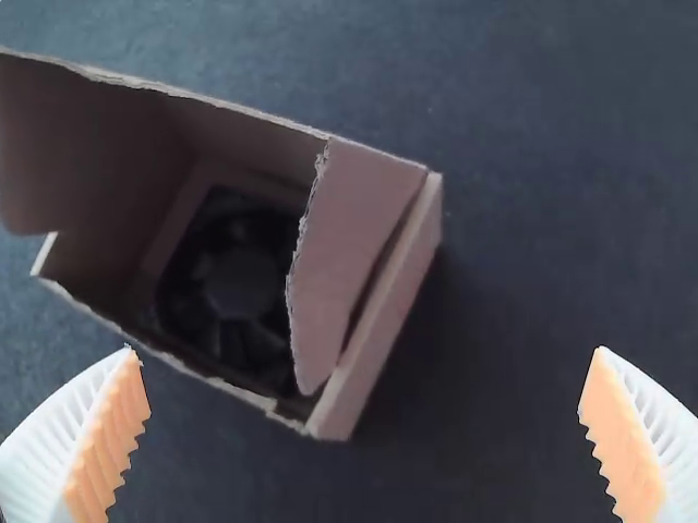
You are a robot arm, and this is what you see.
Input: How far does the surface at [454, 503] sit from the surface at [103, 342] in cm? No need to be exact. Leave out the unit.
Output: 24
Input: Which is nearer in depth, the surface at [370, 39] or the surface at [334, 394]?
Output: surface at [334, 394]
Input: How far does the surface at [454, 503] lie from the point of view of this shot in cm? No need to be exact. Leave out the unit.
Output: 30
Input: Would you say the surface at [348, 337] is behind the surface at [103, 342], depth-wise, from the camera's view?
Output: Nope.
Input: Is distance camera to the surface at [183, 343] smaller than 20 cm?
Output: Nope.
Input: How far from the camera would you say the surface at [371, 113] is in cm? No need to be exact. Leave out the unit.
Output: 38
